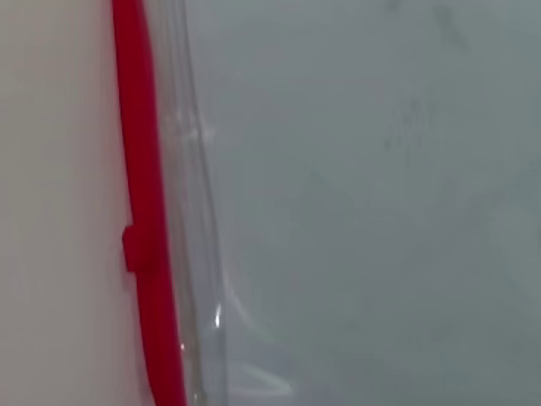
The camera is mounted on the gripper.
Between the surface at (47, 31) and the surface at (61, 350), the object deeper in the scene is the surface at (47, 31).
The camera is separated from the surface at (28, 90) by 8.7 in.
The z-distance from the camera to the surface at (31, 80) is 8.8 in.
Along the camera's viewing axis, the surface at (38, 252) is 8.0 in out.
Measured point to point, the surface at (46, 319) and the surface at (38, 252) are 0.6 in apart.
